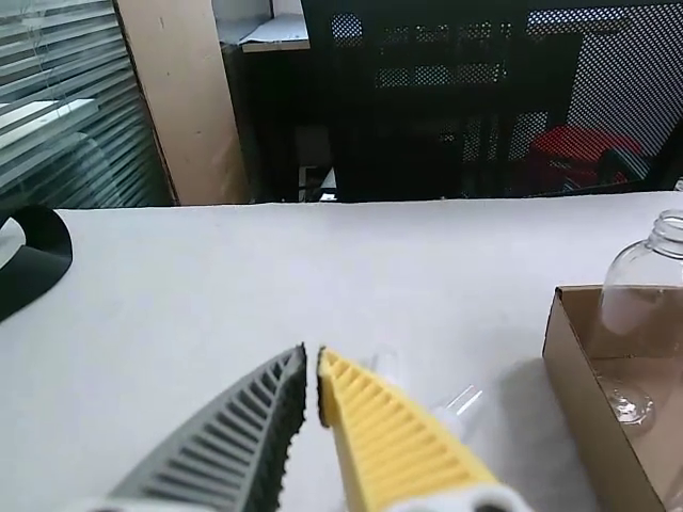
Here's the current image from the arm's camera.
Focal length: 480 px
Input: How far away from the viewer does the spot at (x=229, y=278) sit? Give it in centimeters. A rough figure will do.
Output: 44 cm
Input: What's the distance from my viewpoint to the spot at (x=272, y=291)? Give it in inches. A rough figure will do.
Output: 16 in
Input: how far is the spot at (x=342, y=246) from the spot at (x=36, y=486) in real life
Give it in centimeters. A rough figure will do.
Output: 30 cm
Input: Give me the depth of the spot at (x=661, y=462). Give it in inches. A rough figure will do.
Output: 10 in
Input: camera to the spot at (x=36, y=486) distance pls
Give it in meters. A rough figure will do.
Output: 0.28 m
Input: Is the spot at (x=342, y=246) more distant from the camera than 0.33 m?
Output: Yes
